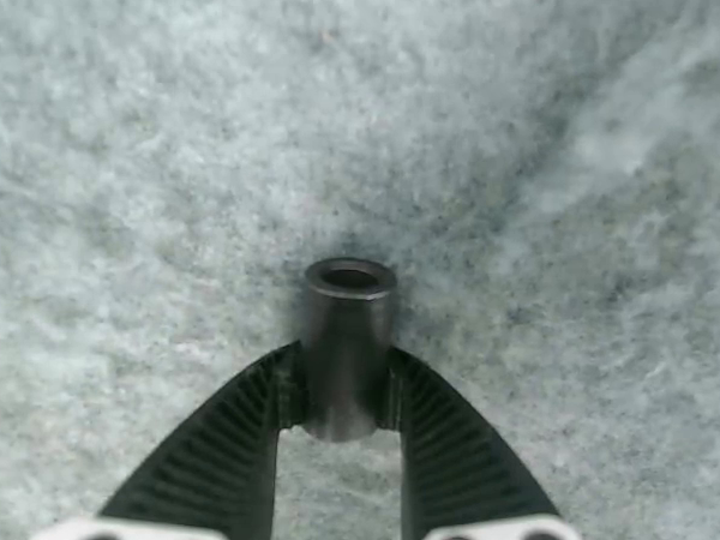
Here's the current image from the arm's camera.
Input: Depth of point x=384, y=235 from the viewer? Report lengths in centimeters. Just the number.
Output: 11.0
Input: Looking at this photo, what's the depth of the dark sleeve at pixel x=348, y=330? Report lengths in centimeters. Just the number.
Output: 10.1
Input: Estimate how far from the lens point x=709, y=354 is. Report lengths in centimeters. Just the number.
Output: 11.6
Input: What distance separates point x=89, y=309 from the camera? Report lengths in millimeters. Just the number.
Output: 119
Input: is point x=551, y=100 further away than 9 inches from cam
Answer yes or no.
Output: no
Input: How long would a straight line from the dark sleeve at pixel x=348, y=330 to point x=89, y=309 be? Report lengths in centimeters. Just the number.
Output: 5.9
